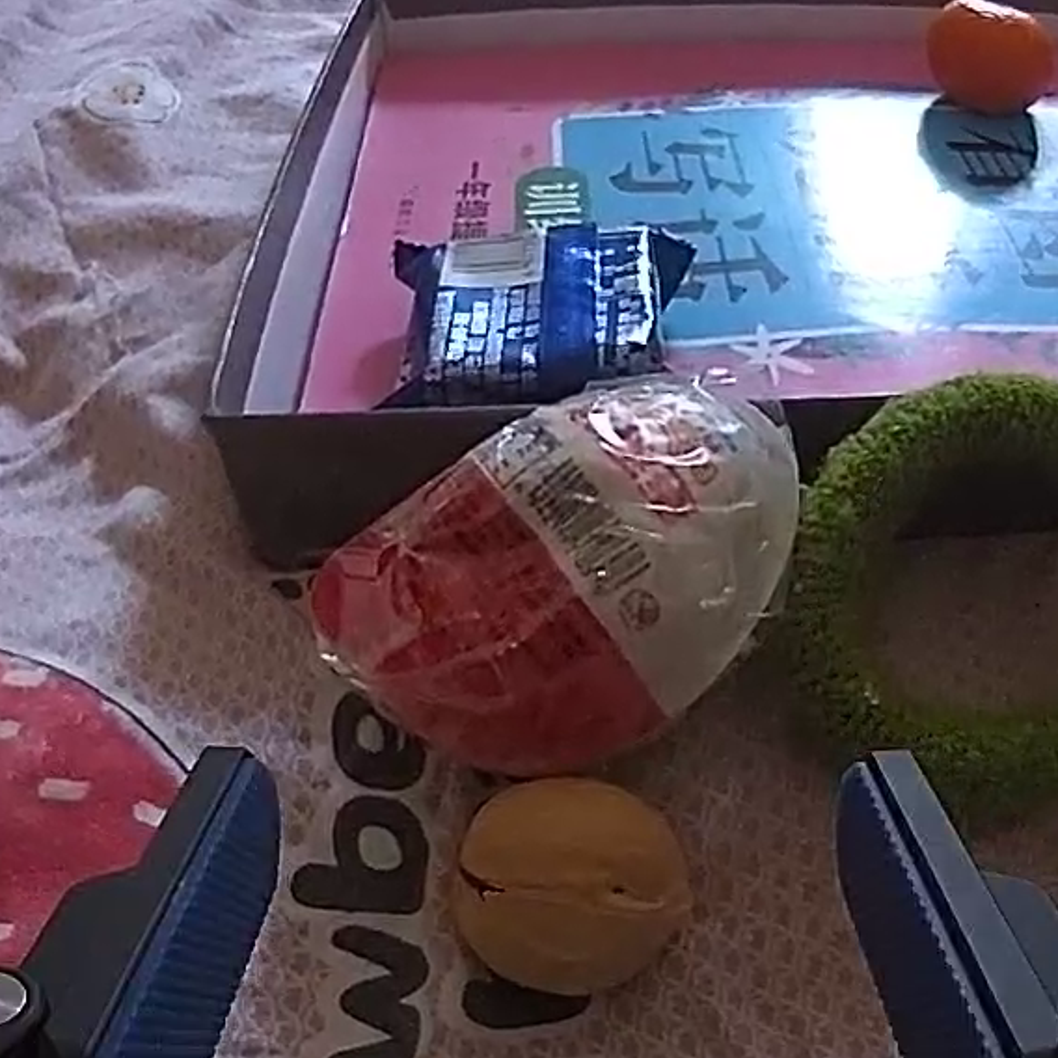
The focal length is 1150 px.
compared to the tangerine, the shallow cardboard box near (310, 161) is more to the left in this shot.
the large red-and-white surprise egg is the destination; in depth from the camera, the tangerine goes closer
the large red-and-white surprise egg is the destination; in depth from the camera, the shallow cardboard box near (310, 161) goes closer
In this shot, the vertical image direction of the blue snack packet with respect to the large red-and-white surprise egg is up.
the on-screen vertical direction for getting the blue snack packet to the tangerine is up
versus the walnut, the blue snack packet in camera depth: farther
